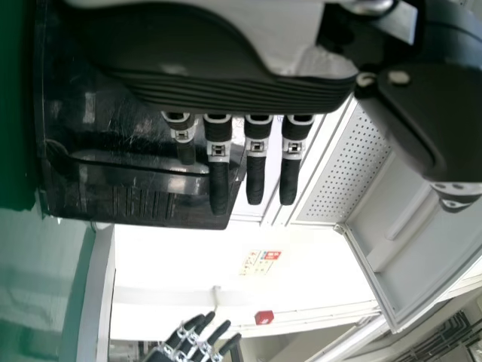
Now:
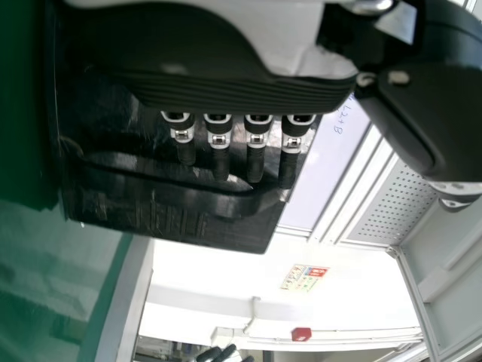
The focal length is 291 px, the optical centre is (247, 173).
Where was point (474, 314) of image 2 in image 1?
[422, 276]
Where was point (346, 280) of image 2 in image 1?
[300, 261]
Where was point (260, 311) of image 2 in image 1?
[222, 298]
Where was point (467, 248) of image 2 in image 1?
[407, 218]
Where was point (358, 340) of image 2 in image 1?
[319, 318]
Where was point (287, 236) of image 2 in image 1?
[241, 222]
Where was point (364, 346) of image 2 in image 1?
[326, 323]
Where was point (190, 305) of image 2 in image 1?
[154, 300]
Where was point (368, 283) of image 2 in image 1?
[321, 261]
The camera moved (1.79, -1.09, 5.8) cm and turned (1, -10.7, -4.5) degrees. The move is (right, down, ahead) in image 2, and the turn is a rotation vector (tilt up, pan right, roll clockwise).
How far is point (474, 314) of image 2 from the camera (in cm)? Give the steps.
Same point in image 1: (422, 276)
Lens distortion: too large to triangulate
Depth by eye ≈ 58.2 cm
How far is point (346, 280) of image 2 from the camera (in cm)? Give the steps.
Same point in image 1: (300, 261)
Lens distortion: too large to triangulate
Depth by eye ≈ 114.8 cm
